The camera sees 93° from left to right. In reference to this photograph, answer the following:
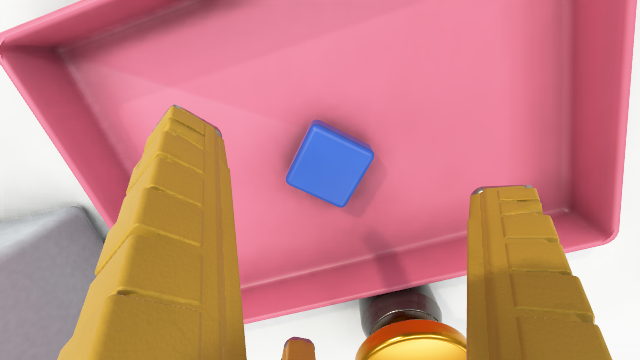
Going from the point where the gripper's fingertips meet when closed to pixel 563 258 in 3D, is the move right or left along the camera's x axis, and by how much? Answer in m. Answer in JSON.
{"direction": "right", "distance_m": 0.057}

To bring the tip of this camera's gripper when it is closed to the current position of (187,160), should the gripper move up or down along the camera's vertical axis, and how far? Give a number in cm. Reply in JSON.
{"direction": "up", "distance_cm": 3.1}

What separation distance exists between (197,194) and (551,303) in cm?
8.5

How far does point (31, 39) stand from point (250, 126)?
0.433 feet

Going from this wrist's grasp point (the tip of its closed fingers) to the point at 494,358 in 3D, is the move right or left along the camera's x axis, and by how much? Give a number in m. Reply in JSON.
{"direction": "right", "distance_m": 0.031}

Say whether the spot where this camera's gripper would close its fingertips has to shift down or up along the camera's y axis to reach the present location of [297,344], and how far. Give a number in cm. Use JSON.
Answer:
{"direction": "down", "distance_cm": 5.4}

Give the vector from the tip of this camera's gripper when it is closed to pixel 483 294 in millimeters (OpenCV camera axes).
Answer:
(37, 3, -57)

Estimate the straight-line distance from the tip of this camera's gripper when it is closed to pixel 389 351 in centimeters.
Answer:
11.3

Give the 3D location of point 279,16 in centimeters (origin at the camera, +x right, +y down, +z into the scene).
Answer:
(-2.6, -10.6, 19.8)

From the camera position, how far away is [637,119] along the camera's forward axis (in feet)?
0.733

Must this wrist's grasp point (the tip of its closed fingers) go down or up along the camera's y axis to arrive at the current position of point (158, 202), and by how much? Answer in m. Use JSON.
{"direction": "up", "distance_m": 0.021}

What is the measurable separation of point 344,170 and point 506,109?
12.4 centimetres

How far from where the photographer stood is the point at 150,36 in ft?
0.669

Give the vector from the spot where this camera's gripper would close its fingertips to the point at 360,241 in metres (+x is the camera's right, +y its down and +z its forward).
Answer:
(0.031, 0.028, 0.130)

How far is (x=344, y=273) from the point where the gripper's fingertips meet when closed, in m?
0.139

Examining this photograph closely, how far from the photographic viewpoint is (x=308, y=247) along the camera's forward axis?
0.876 feet

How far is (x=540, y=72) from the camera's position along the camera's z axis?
208mm

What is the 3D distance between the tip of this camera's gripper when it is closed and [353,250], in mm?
141

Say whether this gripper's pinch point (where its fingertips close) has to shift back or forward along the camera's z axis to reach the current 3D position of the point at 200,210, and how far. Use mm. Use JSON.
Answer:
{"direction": "back", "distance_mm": 62}

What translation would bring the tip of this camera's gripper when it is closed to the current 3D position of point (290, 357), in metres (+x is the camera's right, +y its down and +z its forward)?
(-0.017, 0.053, 0.002)
